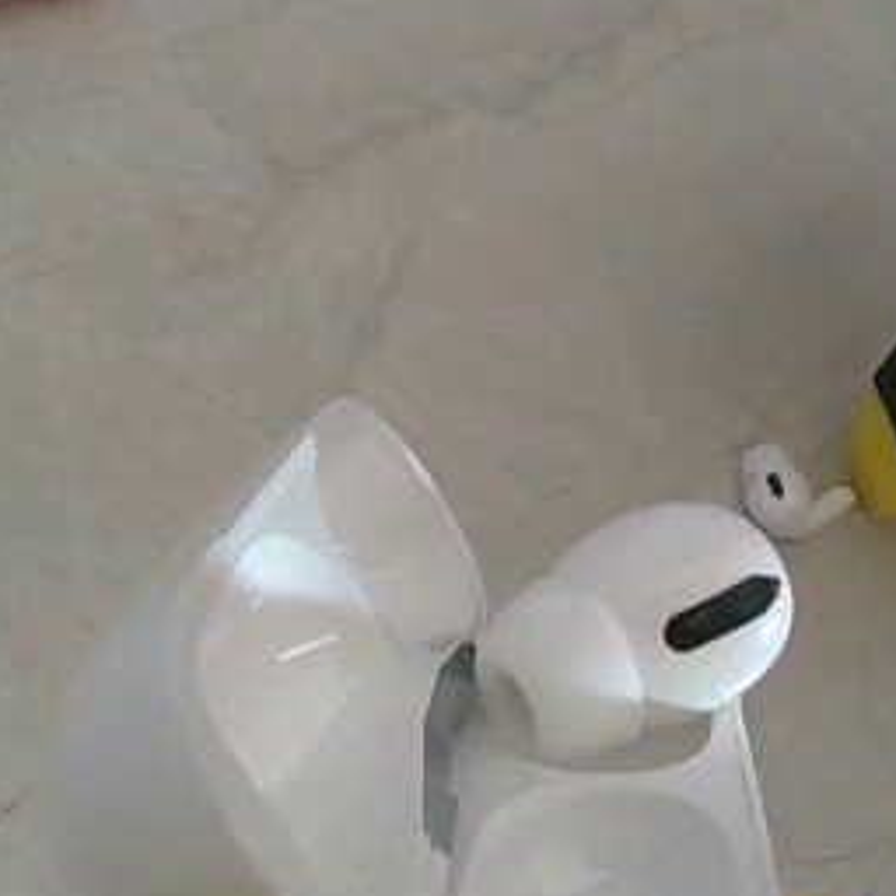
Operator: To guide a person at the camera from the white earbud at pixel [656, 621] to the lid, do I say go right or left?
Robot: left
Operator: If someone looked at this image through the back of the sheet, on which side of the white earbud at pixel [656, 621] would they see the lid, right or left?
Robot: right
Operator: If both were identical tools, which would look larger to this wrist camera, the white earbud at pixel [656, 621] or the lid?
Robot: the lid
